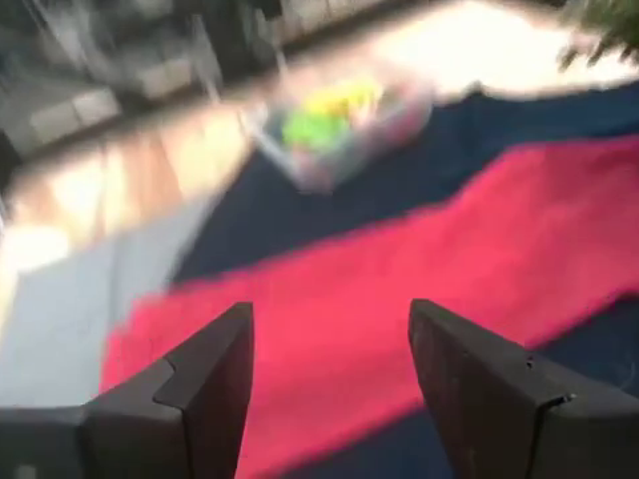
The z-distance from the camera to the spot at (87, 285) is 37.8 cm.
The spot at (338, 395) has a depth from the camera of 24.7 cm.
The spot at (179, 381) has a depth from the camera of 6.4 cm.
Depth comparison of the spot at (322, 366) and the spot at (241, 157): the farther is the spot at (241, 157).
